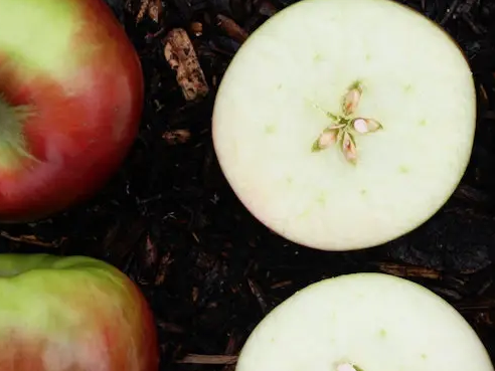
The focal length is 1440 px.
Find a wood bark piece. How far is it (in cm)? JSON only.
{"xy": [185, 64], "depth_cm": 43.7}
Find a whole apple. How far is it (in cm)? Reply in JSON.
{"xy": [4, 86], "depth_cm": 38.1}
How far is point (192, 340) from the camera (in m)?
0.440
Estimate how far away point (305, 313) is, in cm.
41.4
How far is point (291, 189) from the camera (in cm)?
41.5
